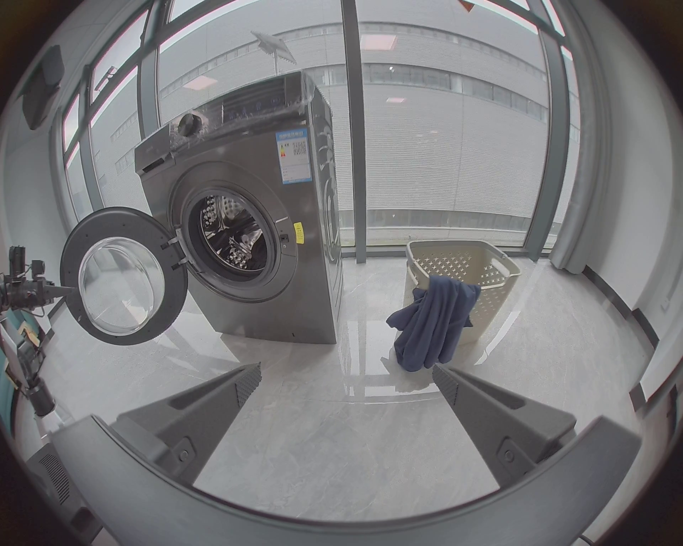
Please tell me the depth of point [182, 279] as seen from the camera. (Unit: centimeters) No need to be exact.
51 cm
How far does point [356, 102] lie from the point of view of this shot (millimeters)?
707 mm
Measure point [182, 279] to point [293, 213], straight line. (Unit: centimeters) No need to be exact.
47 cm
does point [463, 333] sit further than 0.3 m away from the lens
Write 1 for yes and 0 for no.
1
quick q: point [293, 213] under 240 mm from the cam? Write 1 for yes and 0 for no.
0
